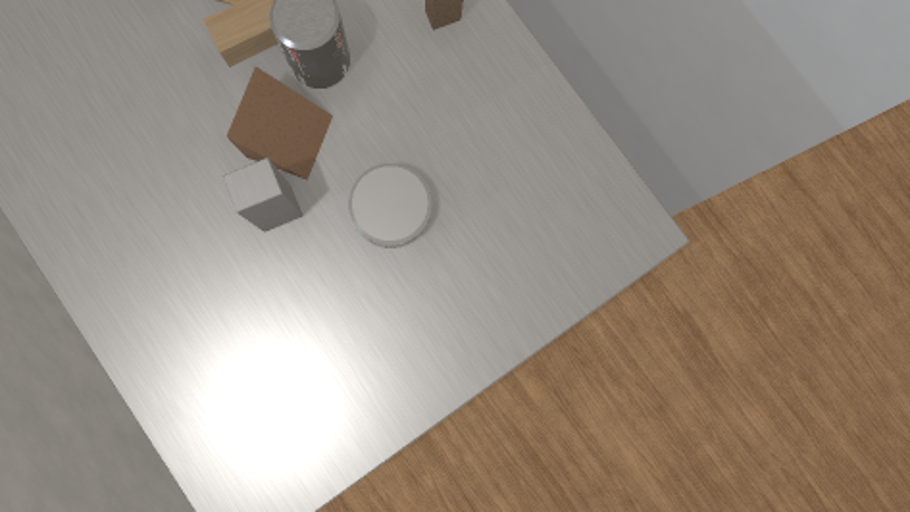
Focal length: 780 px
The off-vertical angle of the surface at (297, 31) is 89 deg.
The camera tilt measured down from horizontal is 83 deg.
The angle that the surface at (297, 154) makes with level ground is 50 deg.
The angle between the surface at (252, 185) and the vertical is 90 deg.
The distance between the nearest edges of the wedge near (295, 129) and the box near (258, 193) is 1.2 cm.
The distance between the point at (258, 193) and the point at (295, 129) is 13.2 cm.
